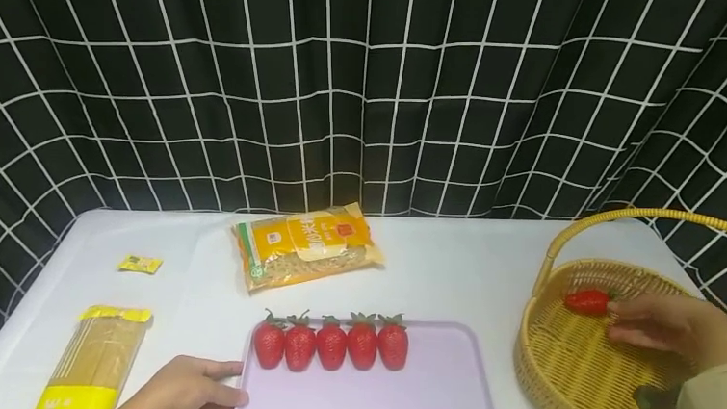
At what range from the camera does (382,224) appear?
78.1 centimetres

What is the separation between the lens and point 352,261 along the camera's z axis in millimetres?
704

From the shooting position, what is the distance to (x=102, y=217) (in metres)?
0.759

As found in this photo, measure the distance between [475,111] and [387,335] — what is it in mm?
365

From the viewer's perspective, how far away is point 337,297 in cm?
65.2

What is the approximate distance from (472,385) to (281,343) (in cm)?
24.4

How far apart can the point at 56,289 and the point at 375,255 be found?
1.541 feet

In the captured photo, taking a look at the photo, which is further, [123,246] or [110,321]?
[123,246]

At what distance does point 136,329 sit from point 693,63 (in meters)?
0.836

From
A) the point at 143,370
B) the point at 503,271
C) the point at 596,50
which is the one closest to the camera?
the point at 143,370

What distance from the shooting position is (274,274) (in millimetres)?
676

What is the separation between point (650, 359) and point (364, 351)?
0.370 metres

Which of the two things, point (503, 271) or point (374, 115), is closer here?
point (374, 115)

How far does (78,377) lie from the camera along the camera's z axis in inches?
20.93

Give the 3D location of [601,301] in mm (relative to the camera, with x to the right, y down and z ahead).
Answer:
(335, 151, 659)

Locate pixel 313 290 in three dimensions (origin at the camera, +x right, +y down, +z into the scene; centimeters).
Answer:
(-7.3, 13.9, 66.5)

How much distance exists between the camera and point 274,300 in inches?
25.50

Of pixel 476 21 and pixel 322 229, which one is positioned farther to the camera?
pixel 322 229

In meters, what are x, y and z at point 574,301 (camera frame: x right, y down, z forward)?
(0.300, 0.153, 0.665)

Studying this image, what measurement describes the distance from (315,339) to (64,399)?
0.290 metres

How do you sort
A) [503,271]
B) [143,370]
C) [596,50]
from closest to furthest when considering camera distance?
1. [143,370]
2. [596,50]
3. [503,271]

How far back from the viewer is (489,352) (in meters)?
0.604

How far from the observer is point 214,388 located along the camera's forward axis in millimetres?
495
